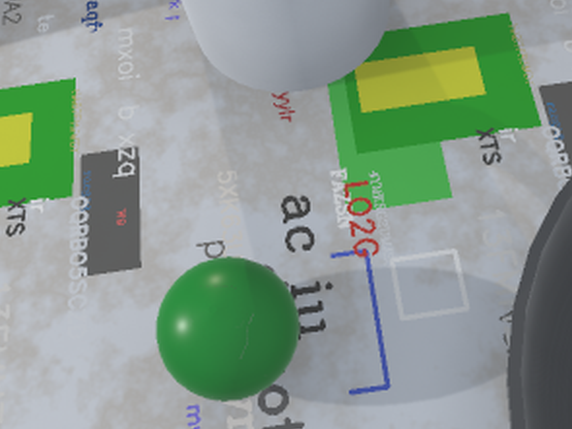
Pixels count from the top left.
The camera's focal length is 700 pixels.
i need the depth for the surface at <317, 12>
Tell me briefly. -> It's 0.231 m away.
How far does the camera sit from the ball at <227, 329>? Tell me briefly. -> Looks like 0.195 m.
I need to know if the surface at <315, 175> is closer than 0.6 m to the camera. (Y/N) -> Y
